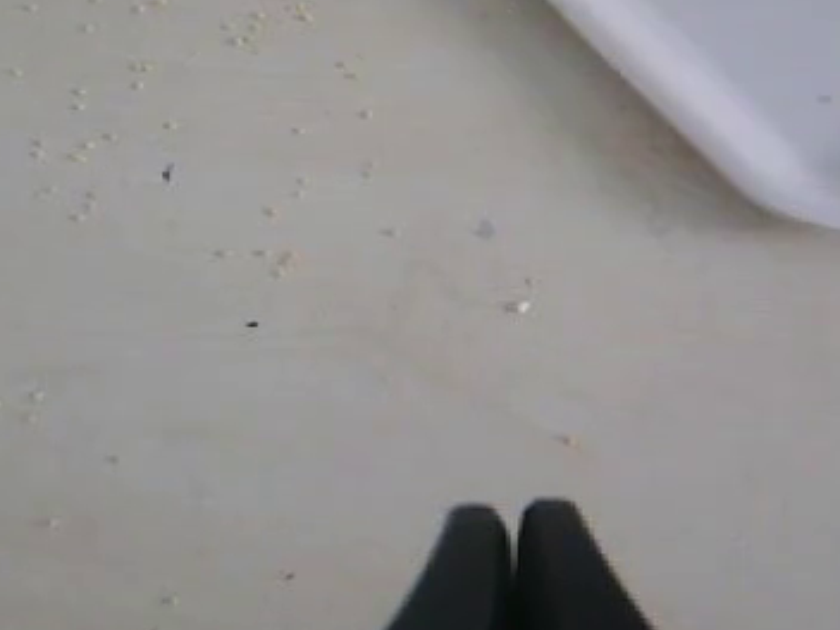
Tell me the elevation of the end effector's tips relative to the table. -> 4.4 inches
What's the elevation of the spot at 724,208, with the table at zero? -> 0.0 inches
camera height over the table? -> 9.2 inches
